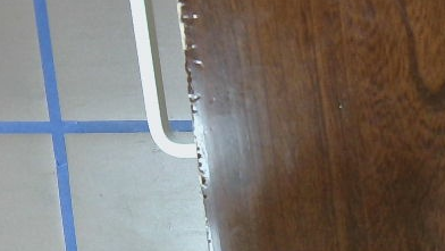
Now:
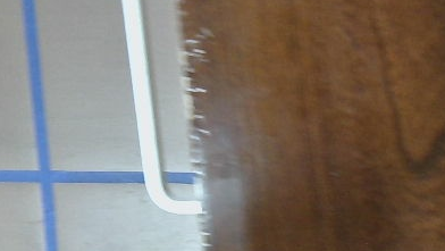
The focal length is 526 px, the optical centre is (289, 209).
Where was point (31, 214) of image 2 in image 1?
[44, 165]
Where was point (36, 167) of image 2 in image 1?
[47, 118]
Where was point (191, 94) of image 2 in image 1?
[185, 22]
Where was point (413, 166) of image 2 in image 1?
[428, 96]
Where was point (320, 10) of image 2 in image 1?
out of view
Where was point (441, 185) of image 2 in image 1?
out of view
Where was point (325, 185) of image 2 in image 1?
[331, 119]
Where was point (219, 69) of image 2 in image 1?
out of view
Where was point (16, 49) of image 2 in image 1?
out of view
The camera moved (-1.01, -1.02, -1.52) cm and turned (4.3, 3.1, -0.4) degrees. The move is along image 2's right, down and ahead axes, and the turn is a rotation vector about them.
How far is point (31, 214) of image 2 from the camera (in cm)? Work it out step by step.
Same point in image 1: (44, 165)
Lens distortion: small
With the camera's turn undone = (44, 165) rotated by (-4.3, -3.1, 0.4) degrees = (10, 202)
Disparity in x = 10 - 31 = -21 px
Pixels from centre = 10 - 289 = -279 px
Depth = (focal length * move right - pixels from centre * move ahead) / disparity = (526 * (-1.01) - (-279) * (-1.52)) / (-21) = (-531.26 - 424.08) / (-21) = -955.34 / (-21) = 45.5 cm
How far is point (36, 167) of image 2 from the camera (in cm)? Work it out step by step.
Same point in image 1: (47, 118)
Lens distortion: small
With the camera's turn undone = (47, 118) rotated by (-4.3, -3.1, 0.4) degrees = (15, 155)
Disparity in x = 15 - 36 = -21 px
Pixels from centre = 15 - 289 = -274 px
Depth = (focal length * move right - pixels from centre * move ahead) / disparity = (526 * (-1.01) - (-274) * (-1.52)) / (-21) = (-531.26 - 416.48) / (-21) = -947.74 / (-21) = 45.1 cm
